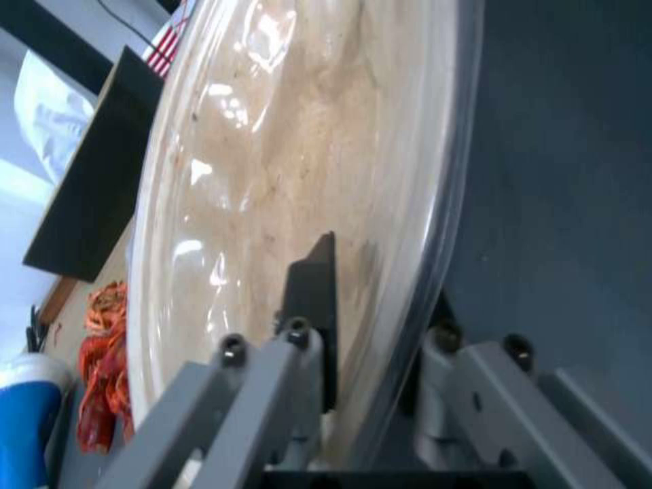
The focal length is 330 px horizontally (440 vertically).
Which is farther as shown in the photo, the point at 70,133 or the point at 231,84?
the point at 70,133

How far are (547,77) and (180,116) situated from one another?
0.198 meters

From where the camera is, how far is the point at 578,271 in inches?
4.02

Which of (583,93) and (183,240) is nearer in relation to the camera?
(583,93)

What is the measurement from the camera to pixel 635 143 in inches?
4.00

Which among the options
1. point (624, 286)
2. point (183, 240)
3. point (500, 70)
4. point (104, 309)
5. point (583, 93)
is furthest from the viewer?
point (104, 309)

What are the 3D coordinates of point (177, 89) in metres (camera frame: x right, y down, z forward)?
(-0.097, -0.075, 0.212)

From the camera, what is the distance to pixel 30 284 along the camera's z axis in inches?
21.11

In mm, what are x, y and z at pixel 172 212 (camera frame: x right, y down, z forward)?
(-94, -14, 200)

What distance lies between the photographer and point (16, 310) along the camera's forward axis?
0.567 metres

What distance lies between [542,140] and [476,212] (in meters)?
0.029

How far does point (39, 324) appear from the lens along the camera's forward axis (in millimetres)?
566

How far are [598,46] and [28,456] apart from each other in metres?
0.504

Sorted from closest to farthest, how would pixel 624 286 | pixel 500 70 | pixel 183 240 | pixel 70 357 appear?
pixel 624 286, pixel 500 70, pixel 183 240, pixel 70 357

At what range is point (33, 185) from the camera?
19.52 inches

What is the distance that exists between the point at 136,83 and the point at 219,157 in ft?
0.916

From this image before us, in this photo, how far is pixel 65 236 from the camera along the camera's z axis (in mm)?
415

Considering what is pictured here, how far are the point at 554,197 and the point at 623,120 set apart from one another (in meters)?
0.026

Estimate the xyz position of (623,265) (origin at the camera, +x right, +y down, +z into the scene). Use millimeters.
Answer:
(87, 5, 96)

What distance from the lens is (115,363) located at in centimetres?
27.5

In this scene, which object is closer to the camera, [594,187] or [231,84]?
[594,187]

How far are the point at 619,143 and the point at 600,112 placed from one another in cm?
1.1

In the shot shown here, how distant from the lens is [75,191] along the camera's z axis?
38.9cm
